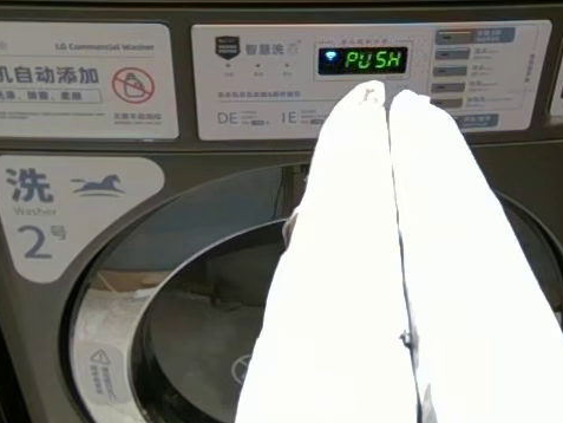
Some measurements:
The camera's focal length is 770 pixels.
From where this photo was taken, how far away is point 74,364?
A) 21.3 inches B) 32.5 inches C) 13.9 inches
B
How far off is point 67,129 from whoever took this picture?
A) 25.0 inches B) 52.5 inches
A
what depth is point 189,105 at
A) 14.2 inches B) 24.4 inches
B
